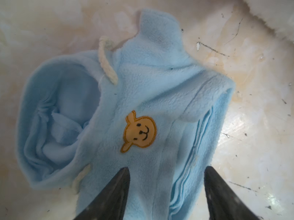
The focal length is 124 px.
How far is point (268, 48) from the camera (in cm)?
12.3
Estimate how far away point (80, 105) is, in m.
0.116
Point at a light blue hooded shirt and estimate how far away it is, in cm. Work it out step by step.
Location: (149, 85)
Edges: (27, 83), (217, 142)
Size in the image = sqrt((217 - 27)^2 + (142 - 83)^2) = 199 px
Actual size ≈ 17.3 cm
Distance = focal length * actual size / size in the image = 124 * 17.3 / 199 = 10.8 cm
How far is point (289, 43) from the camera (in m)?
0.123
